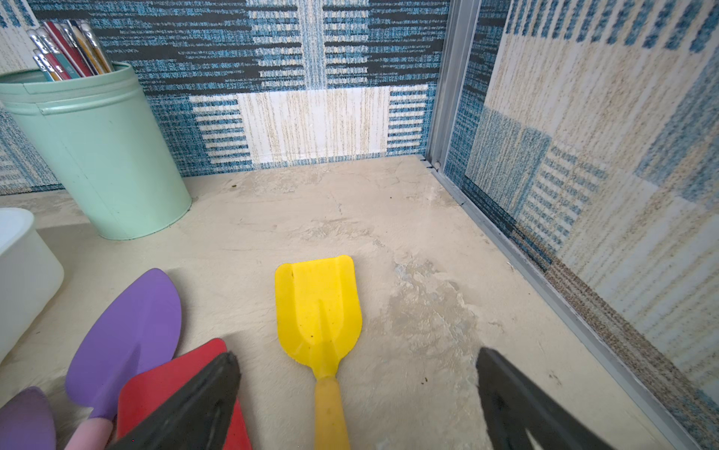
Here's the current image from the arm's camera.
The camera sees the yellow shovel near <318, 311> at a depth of 22.7 centimetres.
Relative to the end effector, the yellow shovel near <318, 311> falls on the left.
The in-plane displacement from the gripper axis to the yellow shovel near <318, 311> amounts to 3.4 centimetres left and 8.0 centimetres down.
